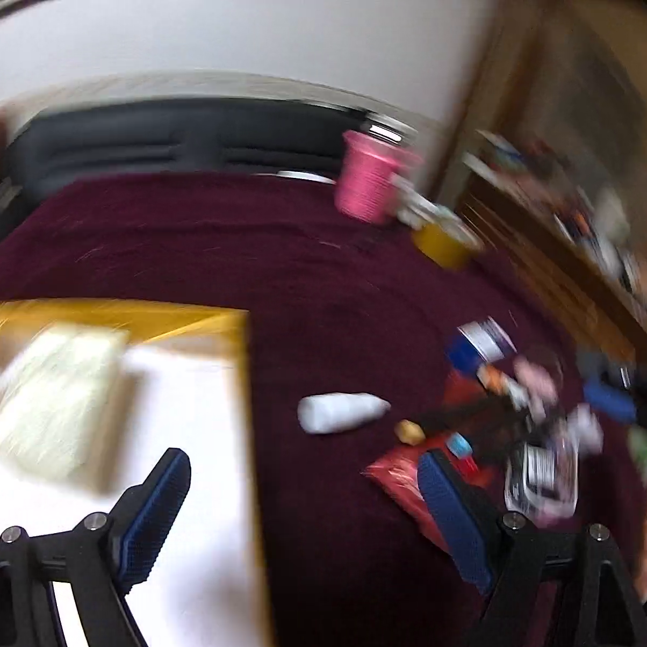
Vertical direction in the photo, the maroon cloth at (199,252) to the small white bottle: down.
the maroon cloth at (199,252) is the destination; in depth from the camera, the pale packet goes farther
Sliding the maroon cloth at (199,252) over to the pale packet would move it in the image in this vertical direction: down.
